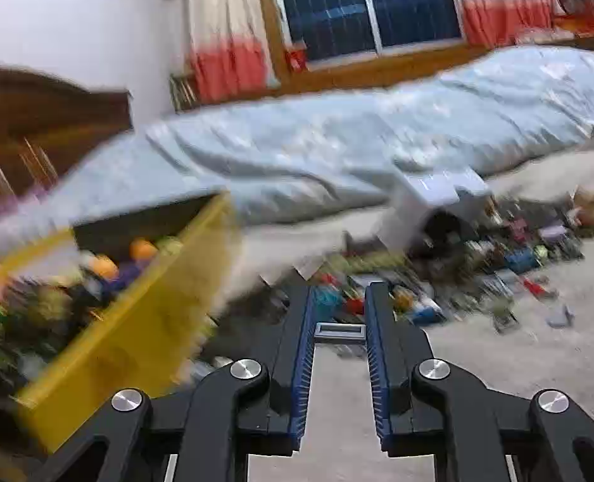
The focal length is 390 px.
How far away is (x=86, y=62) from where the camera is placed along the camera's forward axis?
1.677 meters

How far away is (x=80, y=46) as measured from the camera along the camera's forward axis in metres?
1.612

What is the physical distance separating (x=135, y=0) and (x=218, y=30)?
656 mm

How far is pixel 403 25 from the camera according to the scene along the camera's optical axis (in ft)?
8.340

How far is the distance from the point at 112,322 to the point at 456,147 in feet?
1.963

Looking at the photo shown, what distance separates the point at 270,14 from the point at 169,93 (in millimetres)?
953

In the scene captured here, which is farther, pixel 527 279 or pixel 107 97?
pixel 107 97

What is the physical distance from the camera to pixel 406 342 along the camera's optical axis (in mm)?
92

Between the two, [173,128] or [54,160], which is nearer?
[173,128]

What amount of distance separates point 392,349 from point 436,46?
3.020m

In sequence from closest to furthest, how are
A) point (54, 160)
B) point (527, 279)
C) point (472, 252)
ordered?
point (527, 279) → point (472, 252) → point (54, 160)

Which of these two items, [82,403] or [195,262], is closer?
[82,403]

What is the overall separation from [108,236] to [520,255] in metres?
0.612

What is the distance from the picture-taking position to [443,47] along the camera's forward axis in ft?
7.721

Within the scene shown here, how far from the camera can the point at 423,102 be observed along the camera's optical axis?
0.733 metres

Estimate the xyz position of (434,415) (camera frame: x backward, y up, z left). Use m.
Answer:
(-0.069, -0.036, -0.026)

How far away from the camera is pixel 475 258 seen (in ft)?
1.088

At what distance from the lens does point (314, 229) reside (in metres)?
0.578

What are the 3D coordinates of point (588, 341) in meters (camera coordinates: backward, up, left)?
(-0.194, -0.072, -0.184)

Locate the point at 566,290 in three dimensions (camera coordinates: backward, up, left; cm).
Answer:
(-25.2, -4.5, -20.9)

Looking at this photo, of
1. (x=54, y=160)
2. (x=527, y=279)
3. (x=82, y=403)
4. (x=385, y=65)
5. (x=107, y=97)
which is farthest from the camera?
(x=385, y=65)

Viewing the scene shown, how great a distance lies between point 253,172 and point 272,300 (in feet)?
1.484

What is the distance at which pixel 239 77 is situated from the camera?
2465 mm
